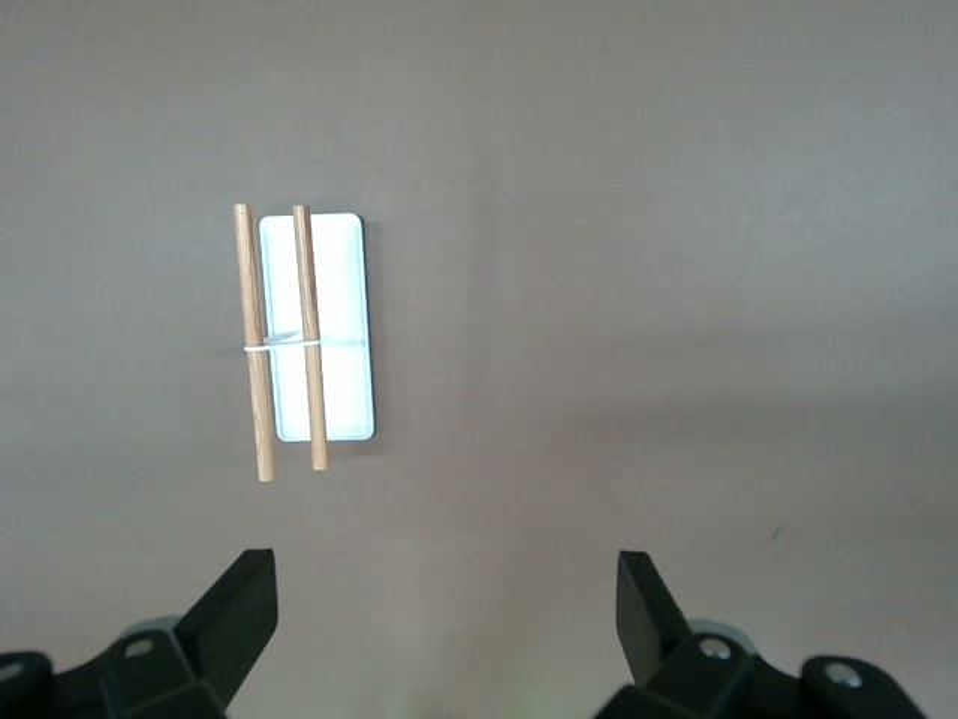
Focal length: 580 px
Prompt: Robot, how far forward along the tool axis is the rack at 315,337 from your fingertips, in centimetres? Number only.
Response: 36.3

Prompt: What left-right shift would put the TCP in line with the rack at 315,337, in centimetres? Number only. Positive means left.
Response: 14.2

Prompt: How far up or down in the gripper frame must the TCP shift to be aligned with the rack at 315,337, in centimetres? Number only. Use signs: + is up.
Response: 5.6

